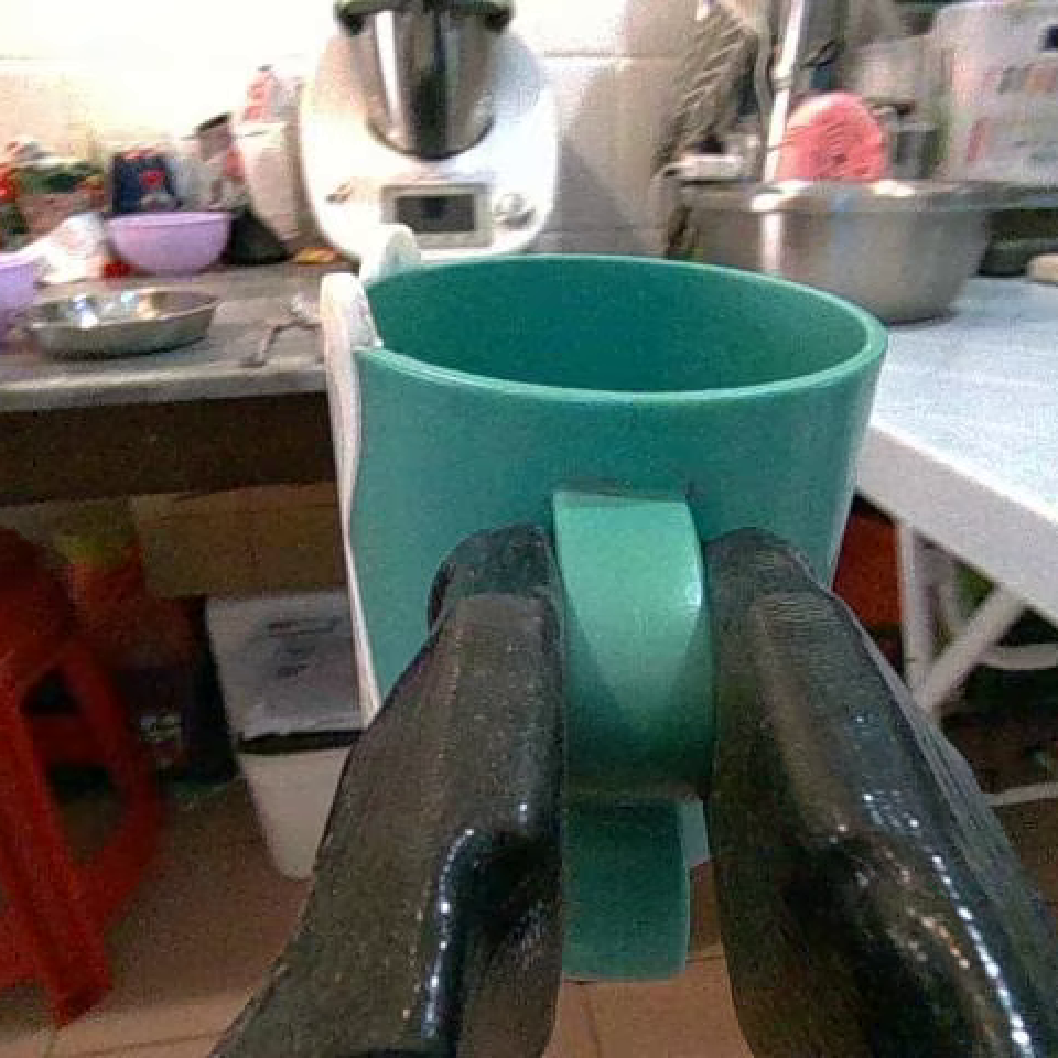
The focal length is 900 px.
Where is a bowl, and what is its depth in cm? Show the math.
Pixel: (162, 243)
Endpoints: (113, 243), (225, 243)
Size in the image = 225 − 113 = 112 px
Actual size ≈ 12.5 cm
Distance from the camera = focal length × actual size ÷ size in the image = 900 × 12.5 ÷ 112 = 100.4 cm
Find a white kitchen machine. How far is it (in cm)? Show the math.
Pixel: (430, 131)
Endpoints: (300, 130), (556, 130)
Size in the image = 556 − 300 = 256 px
Actual size ≈ 29.3 cm
Distance from the camera = focal length × actual size ÷ size in the image = 900 × 29.3 ÷ 256 = 103.0 cm
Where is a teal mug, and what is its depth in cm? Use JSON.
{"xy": [631, 406], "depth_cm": 9.3}
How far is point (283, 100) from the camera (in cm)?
113.1
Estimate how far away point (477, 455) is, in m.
0.100
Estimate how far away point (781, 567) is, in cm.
8.4
